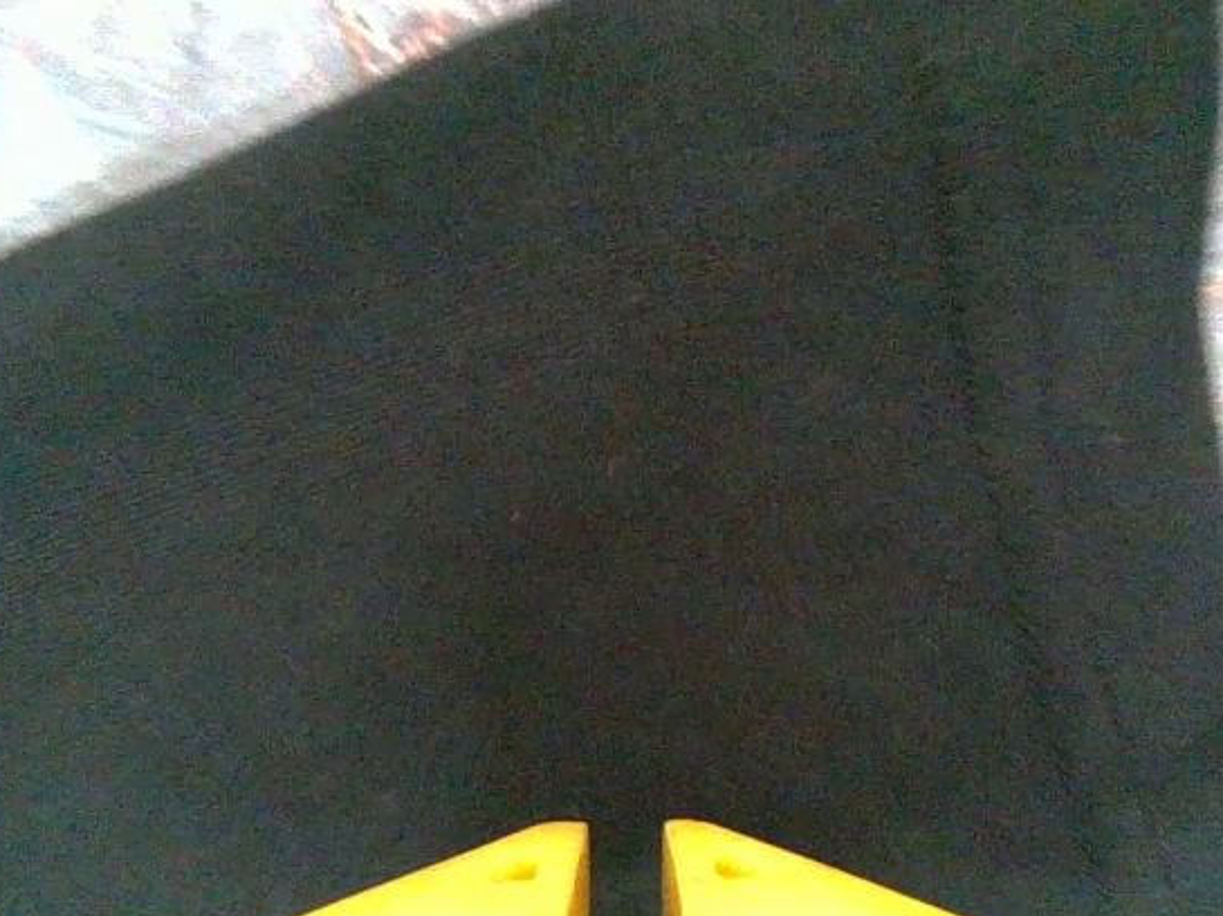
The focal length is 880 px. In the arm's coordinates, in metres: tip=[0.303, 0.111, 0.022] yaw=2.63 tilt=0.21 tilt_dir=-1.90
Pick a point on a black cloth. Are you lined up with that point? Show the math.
Black cloth: at (672, 409)
Spot straight below the gripper: (629, 821)
Gap right in the picture ≈ 0.004 m
Gap up in the picture ≈ 0.047 m
Picture right, in the arm's axes = (cos(yaw), sin(yaw)) = (cos(2.63), sin(2.63)) = (-0.872, 0.490)
Picture up, in the arm's axes = (-sin(yaw), cos(yaw)) = (-0.490, -0.872)
Move = gap right × picture right + gap up × picture up = 0.004 × (-0.872, 0.490) + 0.047 × (-0.490, -0.872) = (-0.027, -0.039) m
Goal = tip + move = (0.303, 0.111) + (-0.027, -0.039) = (0.276, 0.072) m
Length of the move = √((-0.027)² + (-0.039)²) = 0.047 m
Lined up (within 0.02 m)? 0.047 ≥ 0.02, so no
